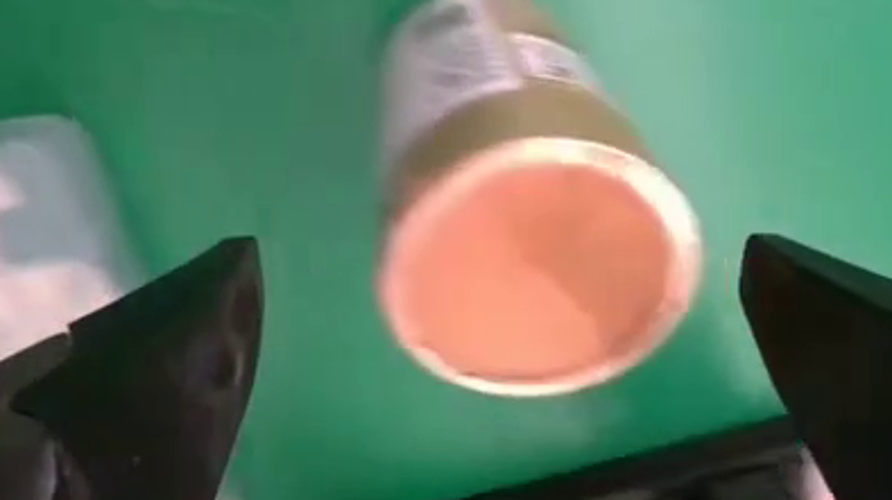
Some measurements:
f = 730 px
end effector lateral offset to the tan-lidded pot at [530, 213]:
0.2 in to the right.
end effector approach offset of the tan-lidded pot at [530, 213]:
1.2 in.
